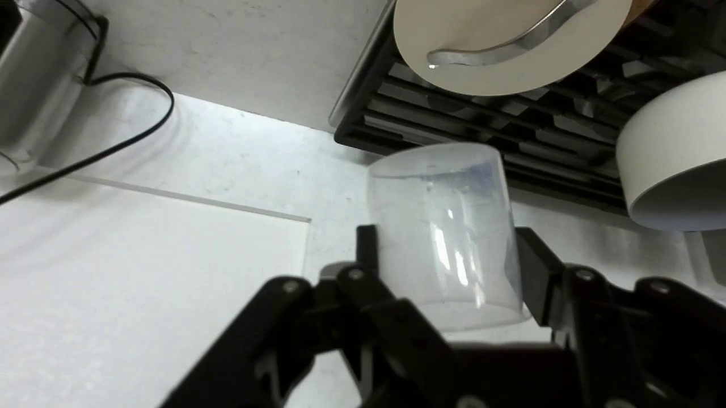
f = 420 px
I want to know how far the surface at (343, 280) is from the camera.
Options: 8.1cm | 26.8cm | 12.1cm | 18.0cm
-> 12.1cm
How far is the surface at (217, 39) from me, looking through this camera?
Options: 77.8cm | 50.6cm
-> 50.6cm
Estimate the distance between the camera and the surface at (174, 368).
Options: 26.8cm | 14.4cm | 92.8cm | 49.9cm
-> 49.9cm
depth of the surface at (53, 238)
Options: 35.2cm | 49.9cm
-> 49.9cm
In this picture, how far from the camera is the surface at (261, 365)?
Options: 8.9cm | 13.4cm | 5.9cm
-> 8.9cm
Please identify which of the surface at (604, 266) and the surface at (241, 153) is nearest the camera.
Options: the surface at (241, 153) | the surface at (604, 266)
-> the surface at (241, 153)
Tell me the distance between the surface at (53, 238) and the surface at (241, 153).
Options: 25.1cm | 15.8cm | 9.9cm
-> 25.1cm
